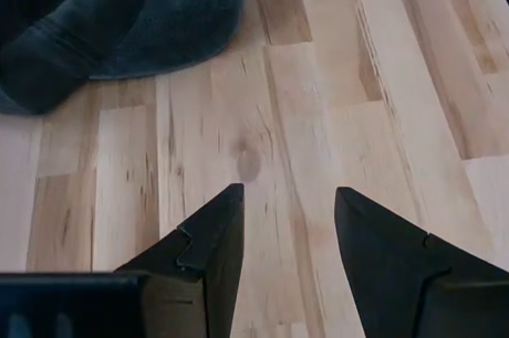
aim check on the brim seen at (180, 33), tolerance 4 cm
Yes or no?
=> no
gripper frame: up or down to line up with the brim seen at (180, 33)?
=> For pointing at the brim seen at (180, 33), the required vertical shift in the end effector's frame is up.
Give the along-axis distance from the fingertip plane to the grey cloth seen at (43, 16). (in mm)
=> Projected onto the approach axis, the distance from the fingertips to the grey cloth seen at (43, 16) comes to 176 mm.
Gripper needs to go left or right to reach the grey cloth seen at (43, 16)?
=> The grey cloth seen at (43, 16) is positioned to the gripper's left.
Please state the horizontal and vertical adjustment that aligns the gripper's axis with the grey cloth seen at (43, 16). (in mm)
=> The in-plane displacement from the gripper axis to the grey cloth seen at (43, 16) amounts to 172 mm to the left and 54 mm up.
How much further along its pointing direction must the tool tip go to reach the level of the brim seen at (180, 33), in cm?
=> To be level with the brim seen at (180, 33), the gripper must still advance 19.9 cm.
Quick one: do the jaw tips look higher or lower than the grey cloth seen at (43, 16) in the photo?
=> The jaw tips are lower in the photo.
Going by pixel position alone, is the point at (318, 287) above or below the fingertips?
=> The point at (318, 287) appears below the fingertips in the picture.
